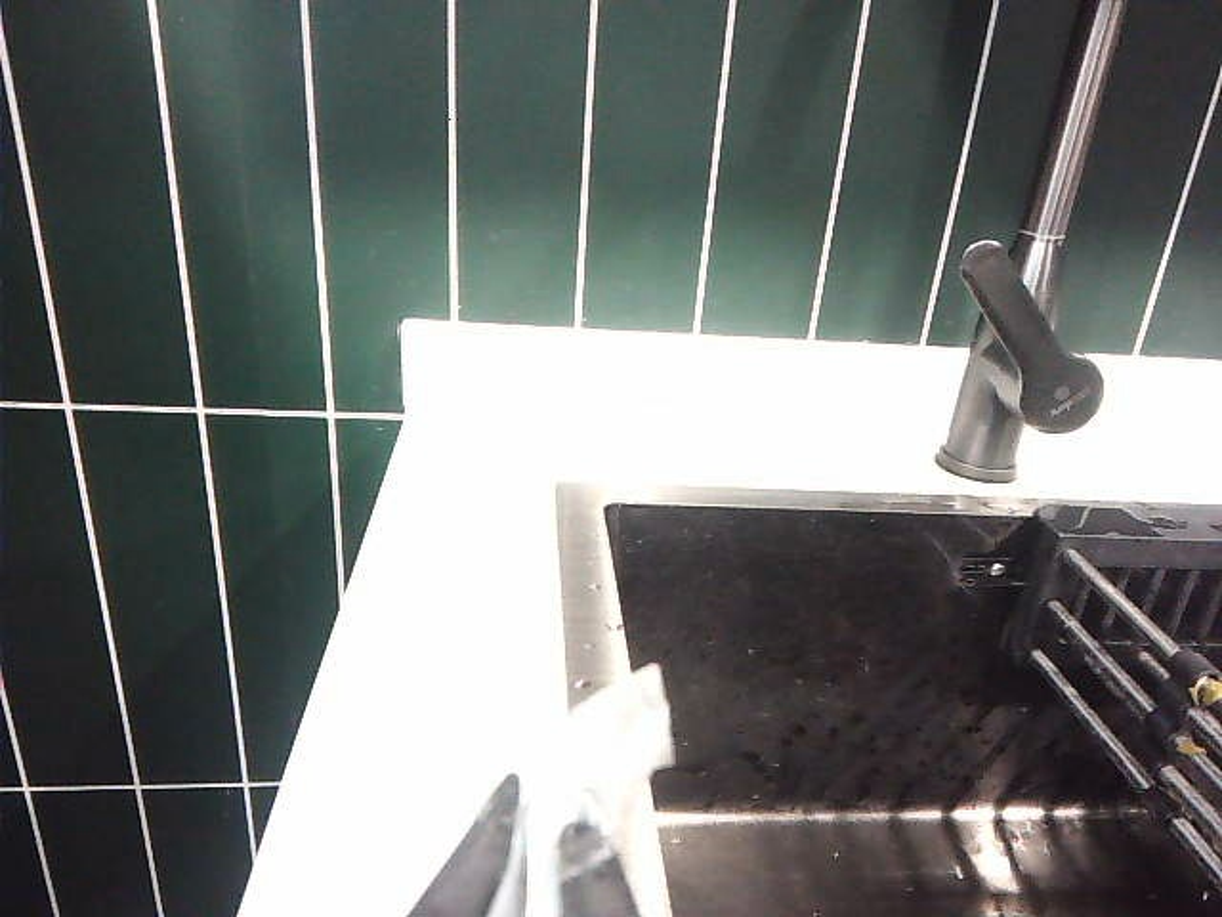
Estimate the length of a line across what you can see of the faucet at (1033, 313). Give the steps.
Actual size ≈ 21.9 cm
Opposite edges: (1012, 479), (1063, 77)
Apparent size = sqrt((1063 - 1012)^2 + (479 - 77)^2) = 405 px
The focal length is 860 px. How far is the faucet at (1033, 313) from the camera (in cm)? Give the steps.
Depth = focal length * actual size / apparent size = 860 * 21.9 / 405 = 46.5 cm
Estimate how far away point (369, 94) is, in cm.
48.1
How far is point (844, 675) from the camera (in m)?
0.492
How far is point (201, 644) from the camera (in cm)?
60.0
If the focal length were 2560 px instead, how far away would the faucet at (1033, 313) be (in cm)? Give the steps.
Depth = focal length * actual size / apparent size = 2560 * 21.9 / 405 = 138.4 cm
